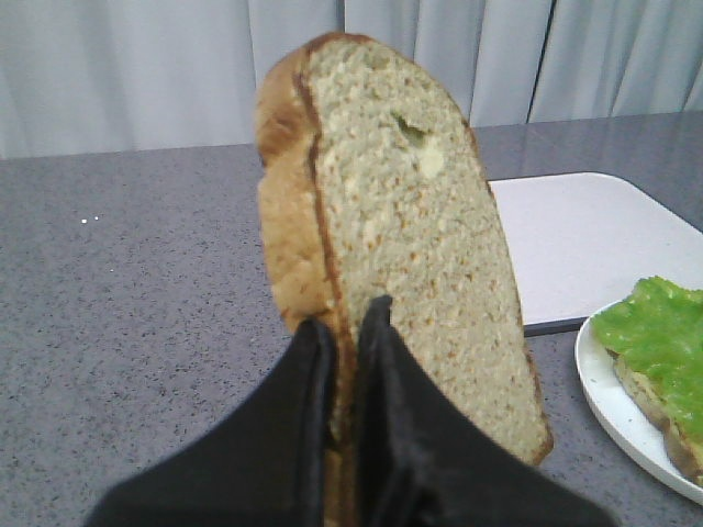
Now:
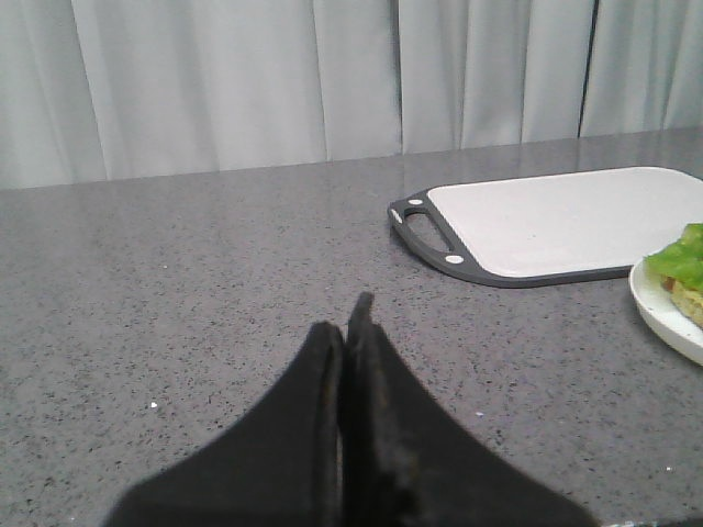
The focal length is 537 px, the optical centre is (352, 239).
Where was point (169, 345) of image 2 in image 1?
[62, 428]
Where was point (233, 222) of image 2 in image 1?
[148, 231]
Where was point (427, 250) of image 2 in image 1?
hidden
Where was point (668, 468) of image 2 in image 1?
out of view
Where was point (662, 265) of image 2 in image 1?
[609, 333]
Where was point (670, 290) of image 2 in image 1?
[614, 357]
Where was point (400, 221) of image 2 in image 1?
hidden
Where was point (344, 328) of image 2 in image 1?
hidden
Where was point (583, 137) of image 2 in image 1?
[532, 123]
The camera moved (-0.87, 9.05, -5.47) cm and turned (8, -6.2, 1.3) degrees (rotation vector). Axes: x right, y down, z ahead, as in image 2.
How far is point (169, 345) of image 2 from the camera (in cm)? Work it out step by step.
Match in image 1: (62, 428)
Lens distortion: small
Corrected for the turn = (62, 428) rotated by (-8, 6.2, -1.3) degrees = (124, 511)
Shift in y = 511 - 345 = 166 px
Pixels from centre = 511 - 239 = 272 px
Depth = (focal length * move down - pixels from centre * move ahead) / shift = (537 * 9.05 - 272 * (-5.47)) / 166 = (4859.85 - (-1487.84)) / 166 = 6347.69 / 166 = 38.2 cm
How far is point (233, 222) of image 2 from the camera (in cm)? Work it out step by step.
Match in image 1: (148, 231)
Lens distortion: small
Corrected for the turn = (148, 231) rotated by (-8, 6.2, -1.3) degrees = (212, 309)
Shift in y = 309 - 222 = 87 px
Pixels from centre = 309 - 239 = 70 px
Depth = (focal length * move down - pixels from centre * move ahead) / shift = (537 * 9.05 - 70 * (-5.47)) / 87 = (4859.85 - (-382.9)) / 87 = 5242.75 / 87 = 60.3 cm
